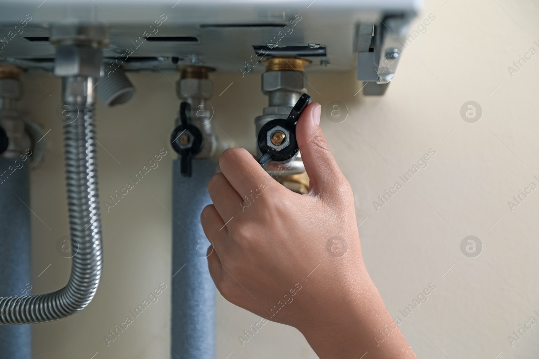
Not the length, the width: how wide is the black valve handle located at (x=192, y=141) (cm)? 2.1 cm
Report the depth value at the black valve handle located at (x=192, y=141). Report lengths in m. 0.368 m
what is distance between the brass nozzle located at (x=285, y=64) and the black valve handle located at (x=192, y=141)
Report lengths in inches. 3.2 in
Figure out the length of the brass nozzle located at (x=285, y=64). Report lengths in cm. 2.7 cm
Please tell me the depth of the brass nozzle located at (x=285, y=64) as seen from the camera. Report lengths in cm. 34.9 cm
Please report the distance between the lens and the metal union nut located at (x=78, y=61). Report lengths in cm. 31.0 cm
